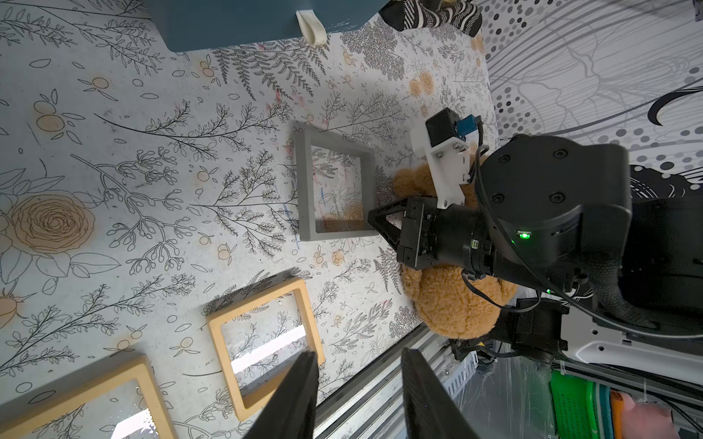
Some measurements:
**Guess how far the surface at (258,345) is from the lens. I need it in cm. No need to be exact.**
25 centimeters

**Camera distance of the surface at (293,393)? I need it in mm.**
70 millimeters

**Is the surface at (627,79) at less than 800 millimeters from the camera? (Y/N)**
Y

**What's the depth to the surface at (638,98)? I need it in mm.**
498 millimeters

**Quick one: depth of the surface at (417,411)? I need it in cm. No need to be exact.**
7 centimeters

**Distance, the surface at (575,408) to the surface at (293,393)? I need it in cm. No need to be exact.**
106 centimeters

